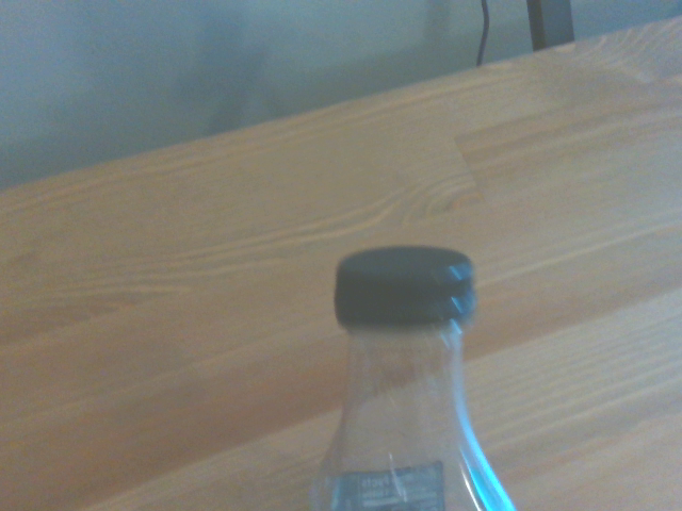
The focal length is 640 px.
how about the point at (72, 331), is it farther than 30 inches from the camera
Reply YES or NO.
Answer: NO.
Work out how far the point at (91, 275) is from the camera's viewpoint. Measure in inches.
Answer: 13
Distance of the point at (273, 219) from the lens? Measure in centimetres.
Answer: 36
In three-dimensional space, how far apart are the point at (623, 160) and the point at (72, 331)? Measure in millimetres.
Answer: 320
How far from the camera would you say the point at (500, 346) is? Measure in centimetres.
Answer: 32
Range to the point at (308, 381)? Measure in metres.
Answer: 0.31
